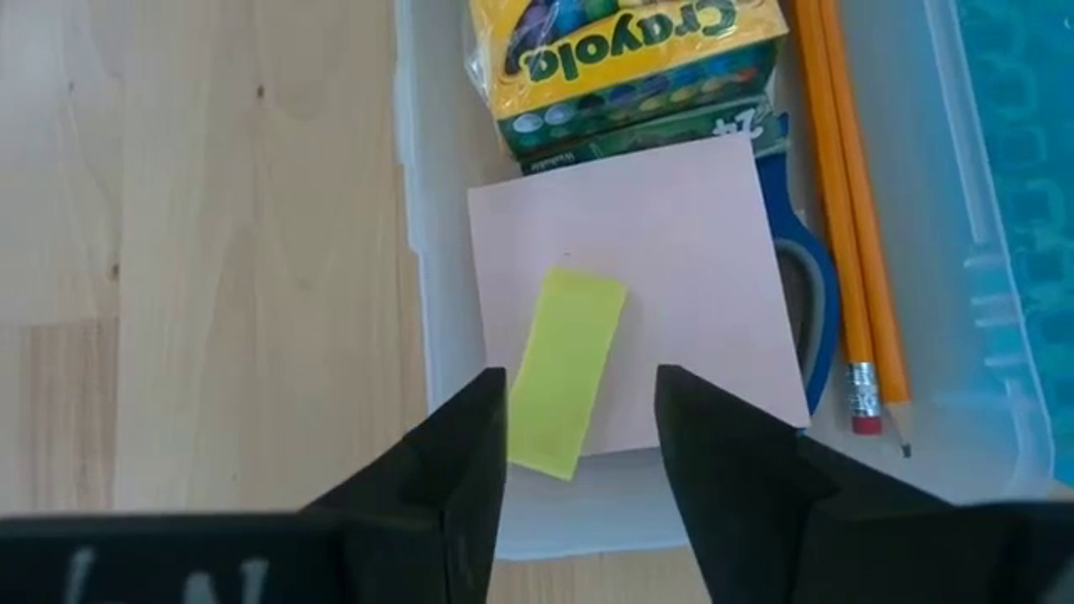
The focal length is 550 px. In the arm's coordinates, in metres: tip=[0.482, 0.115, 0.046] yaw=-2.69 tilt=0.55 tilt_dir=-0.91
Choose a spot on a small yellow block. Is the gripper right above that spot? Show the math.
Small yellow block: pixel (568, 371)
Going straight down, the gripper lands at: (587, 398)
Error right in the picture ≈ -0.005 m
Error up in the picture ≈ 0.006 m
Picture right, in the arm's axes = (cos(yaw), sin(yaw)) = (cos(-2.69), sin(-2.69)) = (-0.900, -0.436)
Picture up, in the arm's axes = (-sin(yaw), cos(yaw)) = (0.436, -0.900)
Move = error right * picture right + error up * picture up = -0.005 * (-0.900, -0.436) + 0.006 * (0.436, -0.900) = (0.007, -0.003) m
New position = tip + move = (0.482, 0.115) + (0.007, -0.003) = (0.489, 0.112) m
Length of the move = sqrt(0.007^2 + (-0.003)^2) = 0.008 m
Lined up (within 0.02 m)? 0.008 < 0.02, so yes
